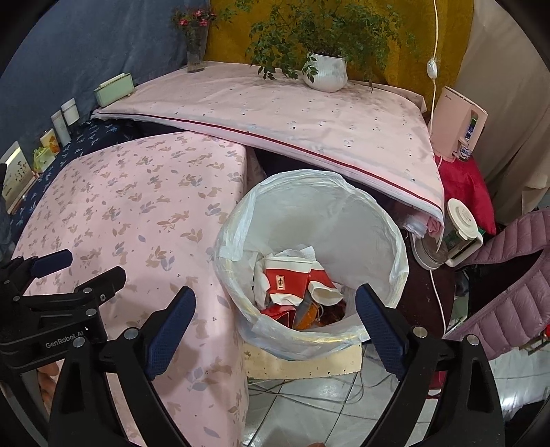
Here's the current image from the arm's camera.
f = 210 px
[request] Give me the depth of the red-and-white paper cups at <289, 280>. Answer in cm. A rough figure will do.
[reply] ~37 cm
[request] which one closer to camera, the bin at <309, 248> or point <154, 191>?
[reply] Point <154, 191>
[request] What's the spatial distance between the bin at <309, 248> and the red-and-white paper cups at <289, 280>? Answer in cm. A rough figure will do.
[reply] ~10 cm
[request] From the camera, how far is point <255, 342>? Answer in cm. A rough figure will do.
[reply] ~25 cm
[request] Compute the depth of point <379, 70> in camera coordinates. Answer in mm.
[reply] ~615 mm
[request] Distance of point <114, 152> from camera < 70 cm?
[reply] Yes
